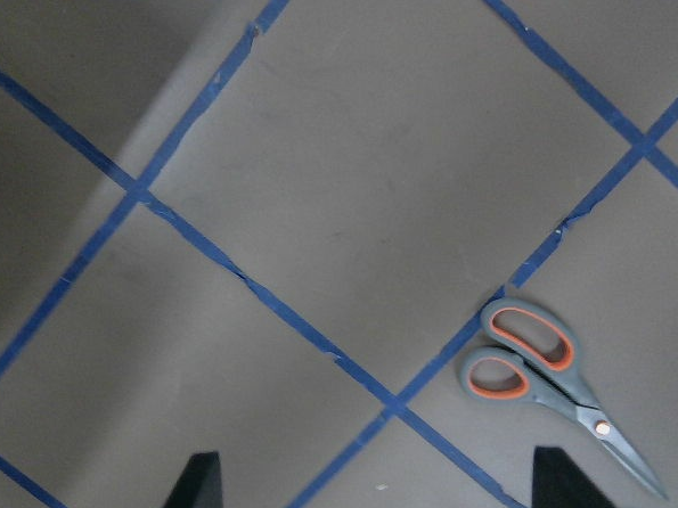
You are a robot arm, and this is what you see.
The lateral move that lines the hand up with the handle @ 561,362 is 145 millimetres to the right.
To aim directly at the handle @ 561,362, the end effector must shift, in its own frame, down.
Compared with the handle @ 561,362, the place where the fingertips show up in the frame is lower.
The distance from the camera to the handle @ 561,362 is 367 millimetres.
